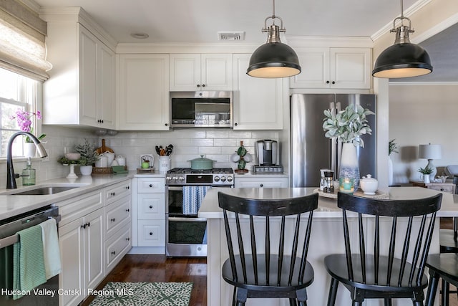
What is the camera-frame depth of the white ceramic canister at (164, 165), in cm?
345.7
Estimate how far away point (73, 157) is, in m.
2.801
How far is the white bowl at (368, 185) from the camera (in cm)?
169.9
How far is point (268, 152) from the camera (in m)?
3.510
